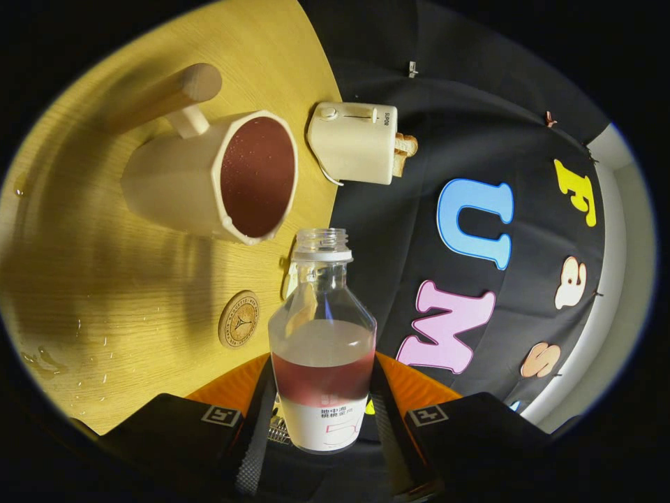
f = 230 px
The camera depth at the cream cup at [210, 178] is 71 mm.
The distance from the camera to the round wooden coaster at [239, 319] is 252 mm.
From the surface at [220, 392] to the surface at [507, 351] it is 960 mm.
The cream toaster at [356, 143] lies at roughly 362 mm from the camera.
Of the surface at [507, 351] and the surface at [218, 177], the one in front from the camera's view is the surface at [218, 177].
